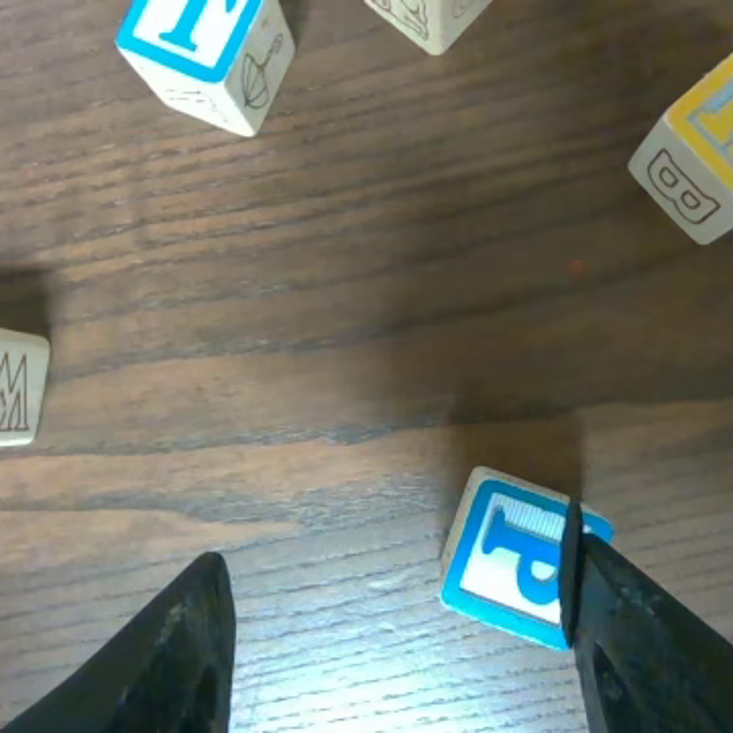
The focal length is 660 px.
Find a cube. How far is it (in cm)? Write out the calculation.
Pixel: (505, 532)
Edge pixels: (495, 625), (544, 489)
Apparent size = √((544 - 495)² + (625 - 489)²) = 145 px
True size ≈ 3.1 cm
Distance from the camera = focal length × true size / apparent size = 660 × 3.1 / 145 = 14.1 cm
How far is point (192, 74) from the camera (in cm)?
15.6
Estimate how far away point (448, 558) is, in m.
0.15
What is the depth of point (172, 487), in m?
0.18
